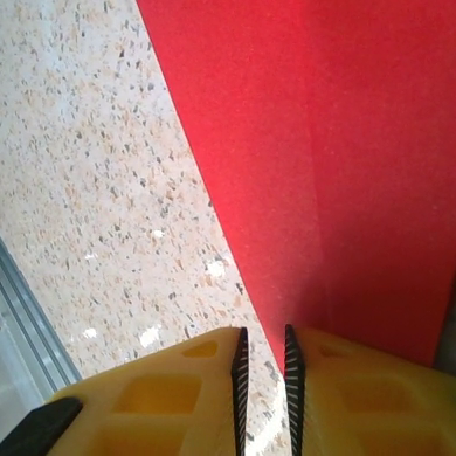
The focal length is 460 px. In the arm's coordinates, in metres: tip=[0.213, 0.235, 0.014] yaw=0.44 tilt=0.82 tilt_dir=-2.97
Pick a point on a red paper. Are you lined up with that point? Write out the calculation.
Red paper: pixel (349, 43)
Going straight down, the gripper lands at: (296, 332)
Error right in the image ≈ 0.013 m
Error up in the image ≈ 0.060 m
Image right, in the arm's axes = (cos(yaw), sin(yaw)) = (cos(0.44), sin(0.44)) = (0.905, 0.426)
Image up, in the arm's axes = (-sin(yaw), cos(yaw)) = (-0.426, 0.905)
Move = error right * image right + error up * image up = 0.013 * (0.905, 0.426) + 0.060 * (-0.426, 0.905) = (-0.014, 0.060) m
Goal = tip + move = (0.213, 0.235) + (-0.014, 0.060) = (0.199, 0.295) m
Distance to move = sqrt((-0.014)^2 + 0.060^2) = 0.062 m
Lined up (within 0.02 m)? 0.062 >= 0.02, so no
